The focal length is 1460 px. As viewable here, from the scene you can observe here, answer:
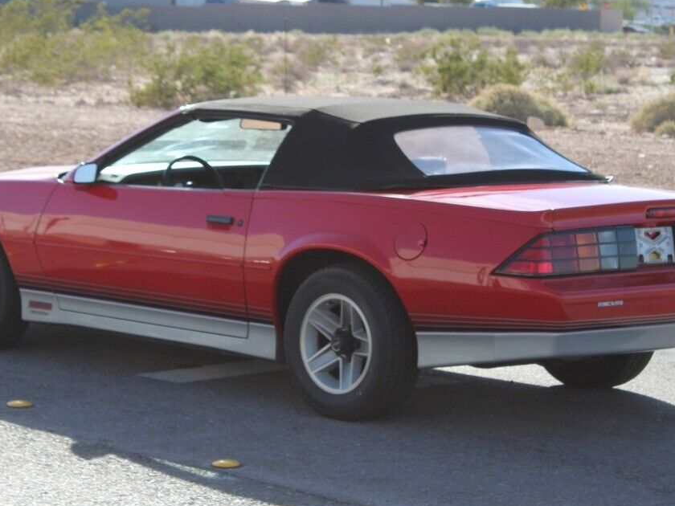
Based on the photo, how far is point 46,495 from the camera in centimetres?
549

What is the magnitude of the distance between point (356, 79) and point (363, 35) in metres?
30.3

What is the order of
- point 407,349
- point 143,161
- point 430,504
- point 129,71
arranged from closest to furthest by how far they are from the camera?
point 430,504, point 407,349, point 143,161, point 129,71

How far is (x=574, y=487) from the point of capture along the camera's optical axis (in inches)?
225

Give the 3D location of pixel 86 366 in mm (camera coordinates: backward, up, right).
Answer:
(-7888, -616, -1360)

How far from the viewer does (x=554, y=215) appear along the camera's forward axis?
6.08 meters

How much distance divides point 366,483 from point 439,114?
226cm

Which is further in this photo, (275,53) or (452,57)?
(275,53)

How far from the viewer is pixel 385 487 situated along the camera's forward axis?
223 inches

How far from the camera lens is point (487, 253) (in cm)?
615

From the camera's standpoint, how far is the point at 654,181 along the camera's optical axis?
18.4 metres

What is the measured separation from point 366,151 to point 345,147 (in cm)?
10

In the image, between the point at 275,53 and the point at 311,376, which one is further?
the point at 275,53

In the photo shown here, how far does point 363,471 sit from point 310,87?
35.8 metres

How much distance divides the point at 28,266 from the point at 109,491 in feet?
8.28

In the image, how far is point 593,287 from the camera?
611 centimetres

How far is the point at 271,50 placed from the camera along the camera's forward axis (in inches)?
2291

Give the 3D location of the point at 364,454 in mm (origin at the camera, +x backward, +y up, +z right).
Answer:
(-6139, -844, 113)

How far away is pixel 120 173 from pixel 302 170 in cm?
125

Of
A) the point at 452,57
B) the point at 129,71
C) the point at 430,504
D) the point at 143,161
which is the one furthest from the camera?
the point at 129,71

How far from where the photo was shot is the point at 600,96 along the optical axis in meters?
38.9

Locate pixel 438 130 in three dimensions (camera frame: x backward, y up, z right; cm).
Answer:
(-718, 60, 50)

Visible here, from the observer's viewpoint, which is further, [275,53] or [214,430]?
[275,53]
